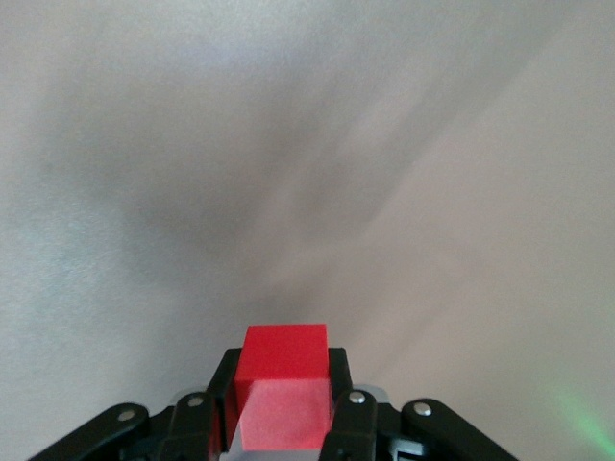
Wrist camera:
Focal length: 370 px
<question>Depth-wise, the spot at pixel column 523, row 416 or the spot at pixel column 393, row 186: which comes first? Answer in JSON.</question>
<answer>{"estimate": "spot at pixel column 393, row 186"}</answer>
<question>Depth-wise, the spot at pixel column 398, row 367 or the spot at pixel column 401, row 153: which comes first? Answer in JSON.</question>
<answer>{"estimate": "spot at pixel column 401, row 153"}</answer>
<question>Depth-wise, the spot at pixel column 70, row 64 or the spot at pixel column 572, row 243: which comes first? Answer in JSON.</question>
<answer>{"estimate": "spot at pixel column 70, row 64"}</answer>
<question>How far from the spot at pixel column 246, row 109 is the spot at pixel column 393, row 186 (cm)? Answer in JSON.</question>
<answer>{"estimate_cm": 9.7}</answer>
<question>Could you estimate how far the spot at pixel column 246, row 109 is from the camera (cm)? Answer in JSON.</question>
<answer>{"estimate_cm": 18.9}</answer>
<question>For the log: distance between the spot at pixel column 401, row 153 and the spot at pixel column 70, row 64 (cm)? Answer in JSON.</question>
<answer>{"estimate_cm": 17.1}</answer>
